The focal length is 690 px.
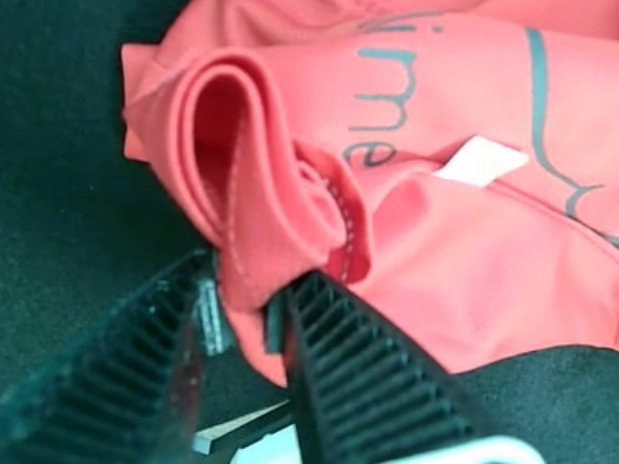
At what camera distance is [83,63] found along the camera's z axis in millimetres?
179

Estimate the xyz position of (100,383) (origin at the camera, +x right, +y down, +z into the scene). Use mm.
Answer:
(-27, 19, 91)

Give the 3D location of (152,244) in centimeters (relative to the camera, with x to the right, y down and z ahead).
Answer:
(-4.6, 0.3, 20.3)

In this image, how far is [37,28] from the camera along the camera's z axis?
0.570 feet

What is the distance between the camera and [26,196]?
19.5cm

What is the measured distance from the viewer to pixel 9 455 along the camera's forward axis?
79 mm

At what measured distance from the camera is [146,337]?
0.101 meters

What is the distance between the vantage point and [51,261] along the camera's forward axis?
0.204 metres

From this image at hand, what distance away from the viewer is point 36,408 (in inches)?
3.38

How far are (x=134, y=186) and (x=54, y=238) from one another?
1.12 inches

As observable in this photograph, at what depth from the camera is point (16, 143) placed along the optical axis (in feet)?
0.614

